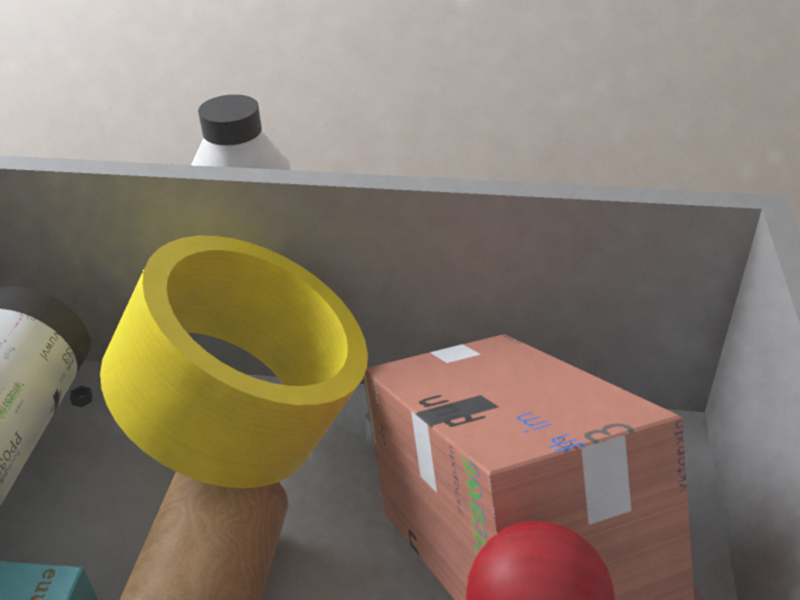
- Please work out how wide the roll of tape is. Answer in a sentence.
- A gripper closing on the roll of tape needs an opening of about 88 mm.
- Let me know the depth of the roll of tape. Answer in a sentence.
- Along the camera's viewing axis, the roll of tape is 299 mm out.
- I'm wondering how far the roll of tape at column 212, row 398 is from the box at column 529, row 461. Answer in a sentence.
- The distance separating the box at column 529, row 461 and the roll of tape at column 212, row 398 is roughly 115 mm.
